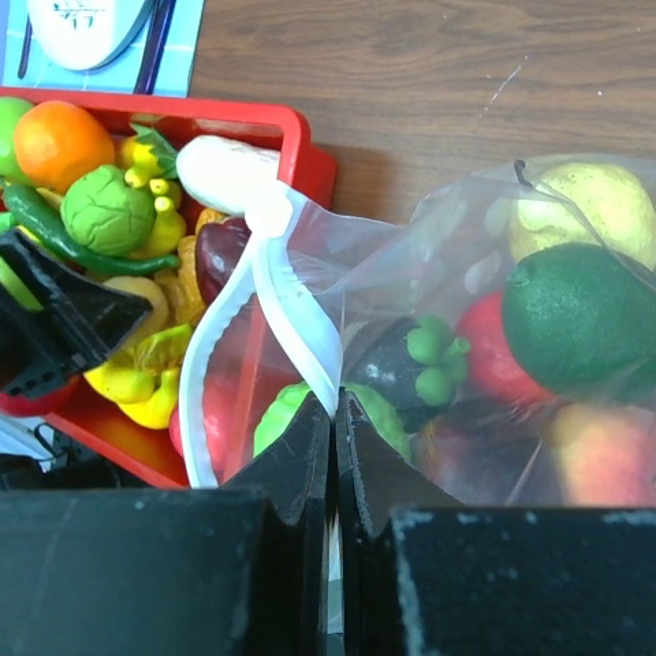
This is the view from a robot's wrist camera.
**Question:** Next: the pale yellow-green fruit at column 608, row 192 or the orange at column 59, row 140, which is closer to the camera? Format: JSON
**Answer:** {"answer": "pale yellow-green fruit"}

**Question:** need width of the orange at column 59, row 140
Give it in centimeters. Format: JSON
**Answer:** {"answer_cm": 6.9}

